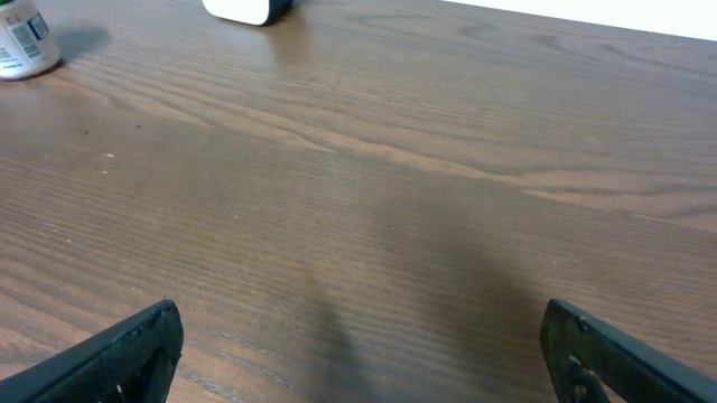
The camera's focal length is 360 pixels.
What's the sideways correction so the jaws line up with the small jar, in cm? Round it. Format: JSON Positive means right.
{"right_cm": -30}
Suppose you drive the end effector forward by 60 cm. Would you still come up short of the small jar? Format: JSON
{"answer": false}
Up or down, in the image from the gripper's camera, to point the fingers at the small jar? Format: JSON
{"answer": "up"}
